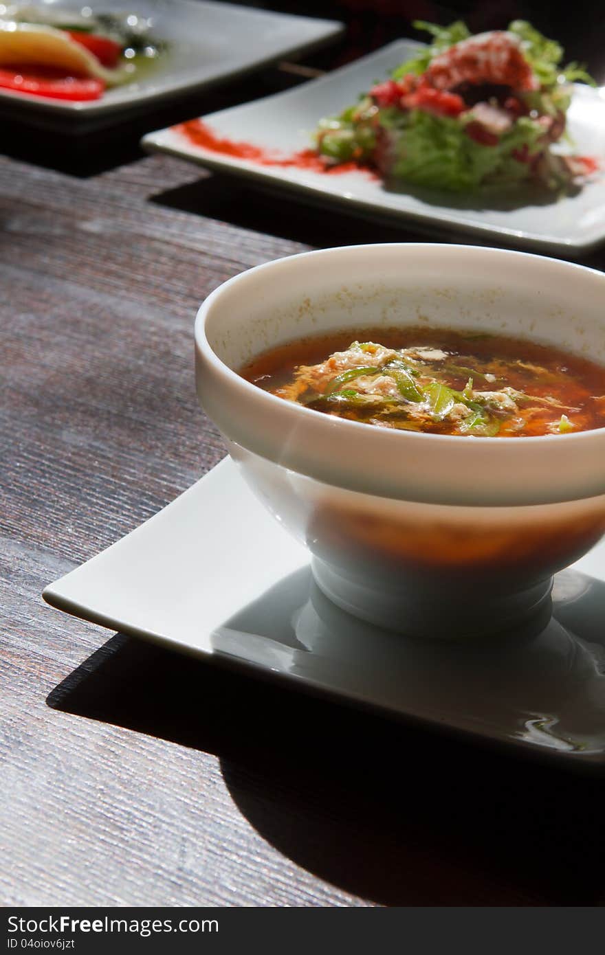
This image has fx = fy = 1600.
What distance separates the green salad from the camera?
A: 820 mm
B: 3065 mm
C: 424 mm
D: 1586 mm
A

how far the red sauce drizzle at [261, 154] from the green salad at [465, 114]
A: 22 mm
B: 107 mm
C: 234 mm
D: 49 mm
B

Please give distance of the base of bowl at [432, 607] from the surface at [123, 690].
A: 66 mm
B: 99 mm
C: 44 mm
B

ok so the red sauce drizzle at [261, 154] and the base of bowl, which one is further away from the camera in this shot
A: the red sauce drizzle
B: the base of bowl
A

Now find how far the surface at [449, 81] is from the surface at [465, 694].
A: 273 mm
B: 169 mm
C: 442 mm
C

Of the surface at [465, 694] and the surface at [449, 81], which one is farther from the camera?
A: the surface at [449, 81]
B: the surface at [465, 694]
A

